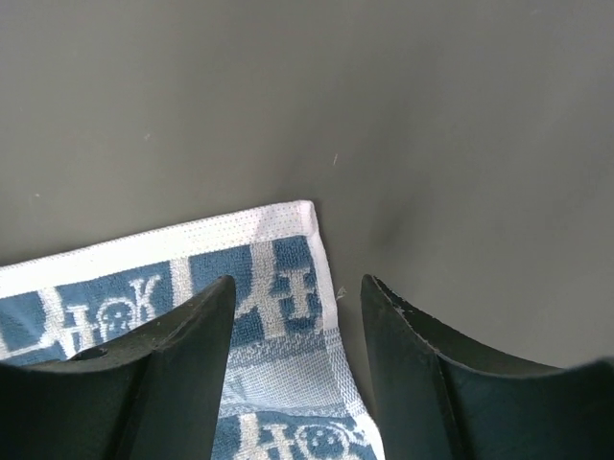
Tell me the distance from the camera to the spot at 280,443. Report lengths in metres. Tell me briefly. Estimated at 0.190 metres.
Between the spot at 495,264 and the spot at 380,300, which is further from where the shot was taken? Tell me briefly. The spot at 495,264.
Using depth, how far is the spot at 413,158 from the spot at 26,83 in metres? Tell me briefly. Looks like 0.165 metres.
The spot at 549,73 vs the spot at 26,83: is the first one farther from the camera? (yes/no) no
